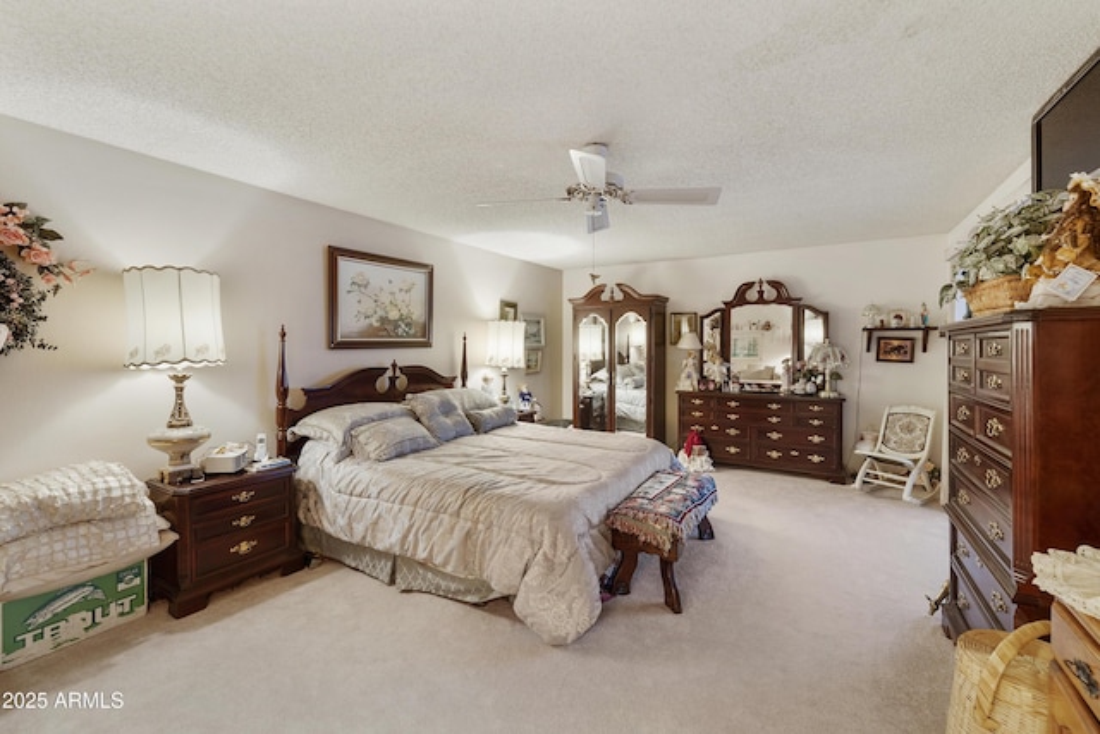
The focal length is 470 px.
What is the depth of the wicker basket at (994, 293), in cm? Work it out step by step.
Endpoints: (965, 298), (1033, 283)
True size ≈ 23.0 cm
Size in the image = √((1033 − 965)² + (298 − 283)²) = 70 px
Distance = focal length × true size / size in the image = 470 × 23.0 / 70 = 154.4 cm
